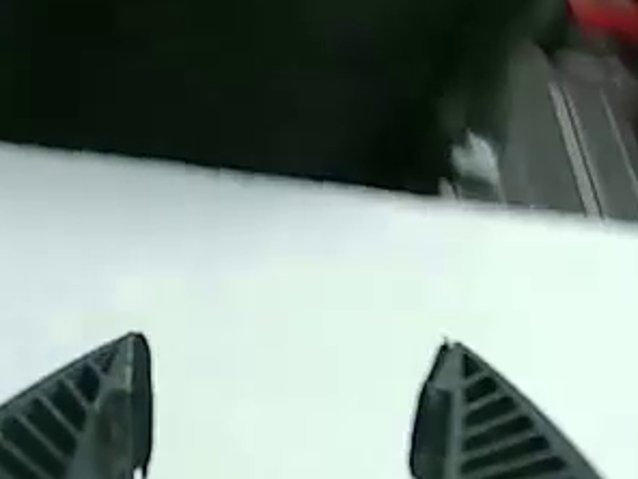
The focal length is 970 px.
If you measured straight from the spot at column 184, row 143 to the spot at column 414, row 305 with a ruler, what would you get in cm? Format: JSON -> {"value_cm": 24.3}
Compute the depth of the spot at column 606, row 141 in camera coordinates. I need it in cm. Format: JSON -> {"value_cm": 173.2}
Distance of the spot at column 608, row 63 from camera < 82 centimeters? Format: JSON -> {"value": false}
Answer this for the image: the spot at column 184, row 143 closer to the camera than the spot at column 414, row 305? Format: JSON -> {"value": false}
Estimate the true distance between the spot at column 486, row 303 and the spot at column 606, row 141. I need it in cm. Format: JSON -> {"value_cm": 136.7}
Estimate the distance from the camera to the spot at column 486, row 303. I need it in cm. Format: JSON -> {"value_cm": 44.5}
